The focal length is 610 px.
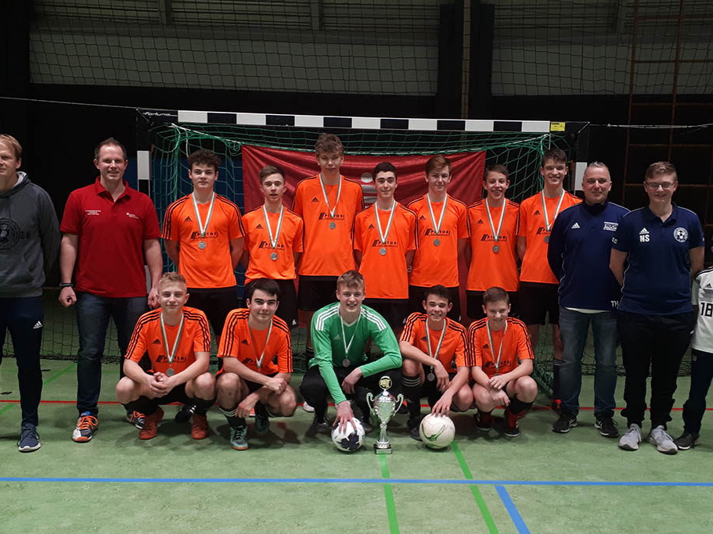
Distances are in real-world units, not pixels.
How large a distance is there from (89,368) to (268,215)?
153 centimetres

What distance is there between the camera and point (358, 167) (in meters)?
5.91

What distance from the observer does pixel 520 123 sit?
5053 millimetres

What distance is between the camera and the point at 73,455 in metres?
3.43

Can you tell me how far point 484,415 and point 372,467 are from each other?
0.99 m

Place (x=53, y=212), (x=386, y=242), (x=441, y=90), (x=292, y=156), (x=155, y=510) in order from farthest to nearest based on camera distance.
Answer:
(x=441, y=90)
(x=292, y=156)
(x=386, y=242)
(x=53, y=212)
(x=155, y=510)

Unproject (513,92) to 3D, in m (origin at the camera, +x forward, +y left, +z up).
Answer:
(9.45, -2.45, 2.72)

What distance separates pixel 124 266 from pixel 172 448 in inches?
44.6

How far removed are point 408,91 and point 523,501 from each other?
7.71 m

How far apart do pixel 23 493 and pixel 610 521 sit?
8.98 ft

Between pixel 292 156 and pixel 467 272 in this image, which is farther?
pixel 292 156

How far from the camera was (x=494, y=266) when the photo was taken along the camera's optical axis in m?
4.43

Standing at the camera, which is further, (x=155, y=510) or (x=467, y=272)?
(x=467, y=272)

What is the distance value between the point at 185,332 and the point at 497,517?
81.1 inches

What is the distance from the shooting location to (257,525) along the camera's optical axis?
2.61 m

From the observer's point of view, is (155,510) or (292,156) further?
(292,156)

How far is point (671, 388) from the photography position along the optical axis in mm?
3670

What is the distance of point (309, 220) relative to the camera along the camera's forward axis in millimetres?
4440

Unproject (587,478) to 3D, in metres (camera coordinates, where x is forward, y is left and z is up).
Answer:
(3.21, -1.22, -1.12)

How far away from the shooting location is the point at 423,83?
954 centimetres

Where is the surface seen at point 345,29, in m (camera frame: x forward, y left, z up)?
(9.45, 0.17, 3.70)

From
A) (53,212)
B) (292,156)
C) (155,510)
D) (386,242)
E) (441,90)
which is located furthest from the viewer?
(441,90)

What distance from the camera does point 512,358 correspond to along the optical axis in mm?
3958
